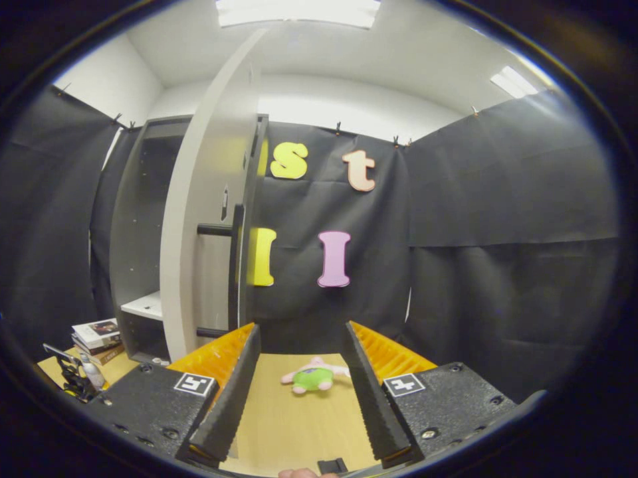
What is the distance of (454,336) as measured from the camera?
0.73 metres

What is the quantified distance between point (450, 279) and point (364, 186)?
0.70 meters

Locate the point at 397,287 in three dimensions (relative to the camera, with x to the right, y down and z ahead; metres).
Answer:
(0.433, 0.296, 1.086)

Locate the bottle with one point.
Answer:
(90, 370)

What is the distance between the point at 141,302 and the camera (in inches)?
18.86

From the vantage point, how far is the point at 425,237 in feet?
3.27

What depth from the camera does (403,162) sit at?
115.5 centimetres

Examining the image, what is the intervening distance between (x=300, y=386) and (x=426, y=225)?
3.272ft

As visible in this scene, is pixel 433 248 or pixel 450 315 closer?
pixel 450 315

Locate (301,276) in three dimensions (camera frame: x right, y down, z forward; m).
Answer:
(-0.086, 0.212, 1.037)

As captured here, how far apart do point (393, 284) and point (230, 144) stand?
1.08 metres

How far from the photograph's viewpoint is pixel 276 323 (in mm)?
996

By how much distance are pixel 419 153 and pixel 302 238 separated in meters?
0.88

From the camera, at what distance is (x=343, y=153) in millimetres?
1143

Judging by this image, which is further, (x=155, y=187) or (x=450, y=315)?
(x=450, y=315)

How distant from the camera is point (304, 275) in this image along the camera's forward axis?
1.04 metres

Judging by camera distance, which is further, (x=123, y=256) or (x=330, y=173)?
(x=330, y=173)

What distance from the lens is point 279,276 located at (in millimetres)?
1020

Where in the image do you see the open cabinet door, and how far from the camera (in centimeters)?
(203, 232), 15.1 centimeters
